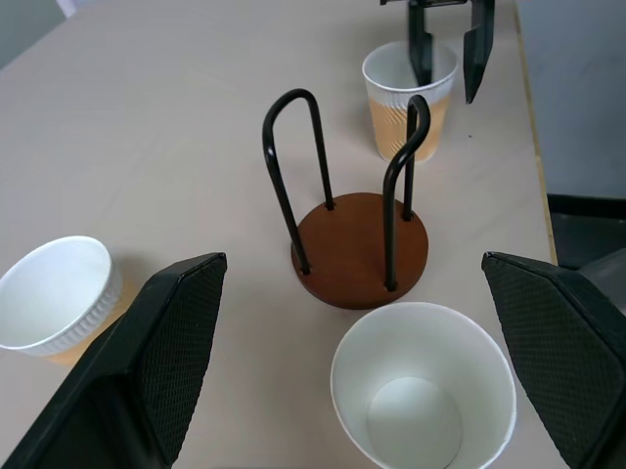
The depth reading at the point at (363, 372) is 20.7 cm.
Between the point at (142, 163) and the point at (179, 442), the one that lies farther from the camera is the point at (142, 163).
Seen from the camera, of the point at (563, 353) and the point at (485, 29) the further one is the point at (485, 29).
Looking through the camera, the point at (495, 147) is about 34.0 cm away.
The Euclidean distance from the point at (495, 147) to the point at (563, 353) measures 31.0 cm.
